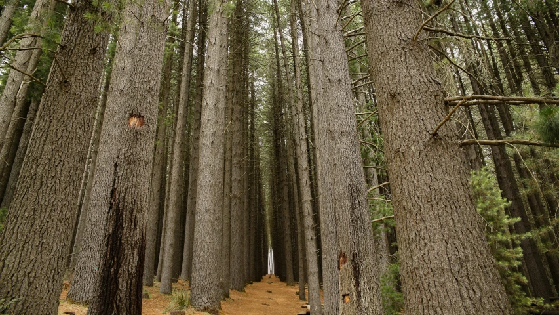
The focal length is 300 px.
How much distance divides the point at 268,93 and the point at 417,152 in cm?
1933

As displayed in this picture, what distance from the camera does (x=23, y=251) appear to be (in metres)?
3.08

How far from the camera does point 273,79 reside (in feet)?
66.5

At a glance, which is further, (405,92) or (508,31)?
(508,31)

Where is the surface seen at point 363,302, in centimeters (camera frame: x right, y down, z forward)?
(106, 183, 383)

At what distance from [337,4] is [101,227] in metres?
6.26

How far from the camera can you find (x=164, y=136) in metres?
12.5

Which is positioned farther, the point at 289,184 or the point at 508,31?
the point at 289,184

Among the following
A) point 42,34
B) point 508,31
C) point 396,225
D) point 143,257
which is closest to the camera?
point 396,225

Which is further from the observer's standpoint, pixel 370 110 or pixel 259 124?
pixel 259 124

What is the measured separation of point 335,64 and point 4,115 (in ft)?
25.6

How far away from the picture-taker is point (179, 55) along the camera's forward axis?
1505 cm

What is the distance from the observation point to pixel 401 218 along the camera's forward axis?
2.33 metres

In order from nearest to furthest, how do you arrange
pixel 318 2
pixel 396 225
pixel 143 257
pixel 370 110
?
1. pixel 396 225
2. pixel 143 257
3. pixel 318 2
4. pixel 370 110

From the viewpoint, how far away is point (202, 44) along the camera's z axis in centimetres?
1387

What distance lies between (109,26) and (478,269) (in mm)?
4700

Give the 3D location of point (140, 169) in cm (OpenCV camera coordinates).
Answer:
(-168, 15, 367)

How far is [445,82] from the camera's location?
4.19 meters

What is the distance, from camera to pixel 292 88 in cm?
1216

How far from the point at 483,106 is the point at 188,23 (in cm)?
1273

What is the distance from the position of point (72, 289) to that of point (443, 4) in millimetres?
8059

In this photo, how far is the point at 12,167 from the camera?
1096cm

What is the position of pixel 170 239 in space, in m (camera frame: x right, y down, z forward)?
(-3.55, 2.68, 9.88)
